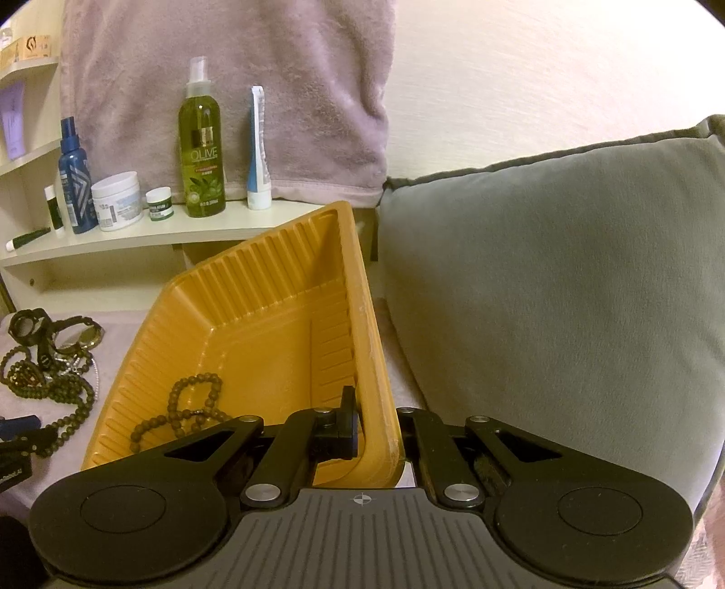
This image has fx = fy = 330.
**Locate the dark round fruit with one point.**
not in this picture

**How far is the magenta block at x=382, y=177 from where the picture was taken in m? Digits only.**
no magenta block in view

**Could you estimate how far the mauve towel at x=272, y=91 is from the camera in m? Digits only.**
0.301

